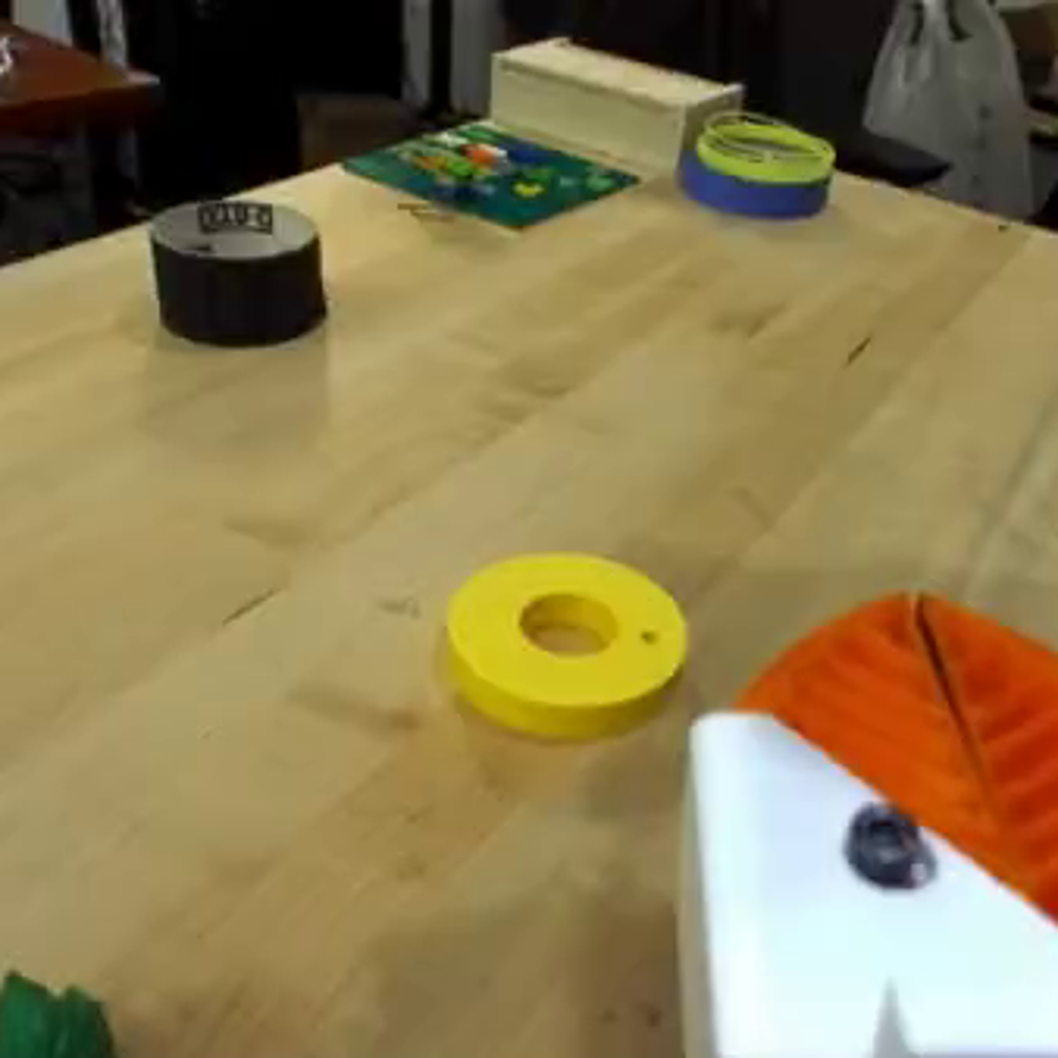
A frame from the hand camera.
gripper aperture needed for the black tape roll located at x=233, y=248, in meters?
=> 0.081
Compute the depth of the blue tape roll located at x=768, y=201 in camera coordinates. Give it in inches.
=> 34.0
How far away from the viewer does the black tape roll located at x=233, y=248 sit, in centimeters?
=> 58.9
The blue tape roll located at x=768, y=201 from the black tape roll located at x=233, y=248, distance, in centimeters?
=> 42.7
